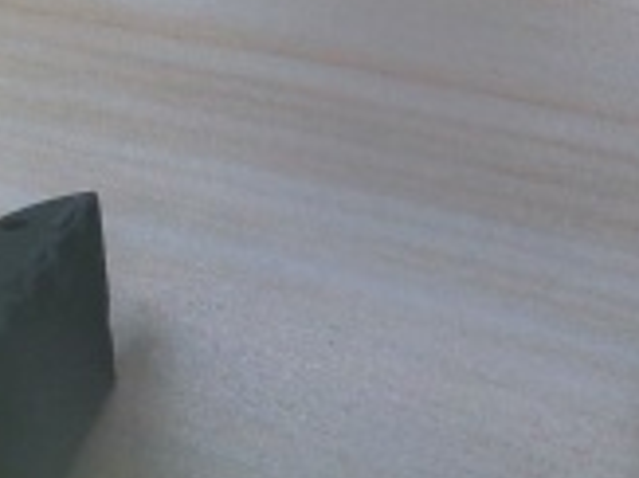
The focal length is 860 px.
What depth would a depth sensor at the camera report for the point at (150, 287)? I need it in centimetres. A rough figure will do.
11 cm
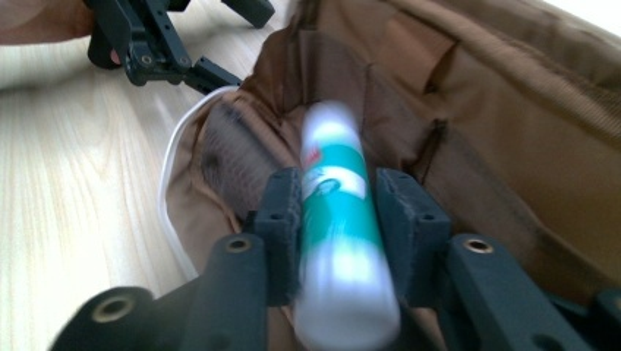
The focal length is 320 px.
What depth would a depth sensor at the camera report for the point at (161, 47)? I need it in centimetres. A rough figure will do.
19 cm
